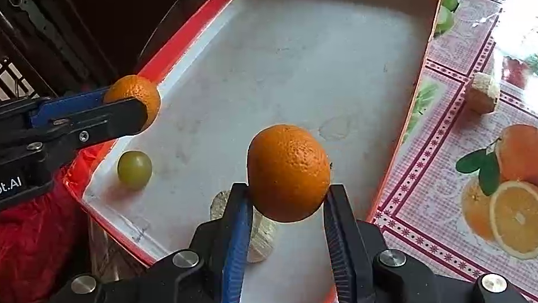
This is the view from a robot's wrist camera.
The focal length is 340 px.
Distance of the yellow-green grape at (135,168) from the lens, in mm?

214 millimeters

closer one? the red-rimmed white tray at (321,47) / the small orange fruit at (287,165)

the small orange fruit

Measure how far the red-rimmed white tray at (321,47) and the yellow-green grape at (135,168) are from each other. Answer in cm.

17.2 centimeters

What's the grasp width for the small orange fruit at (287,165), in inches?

1.1 inches

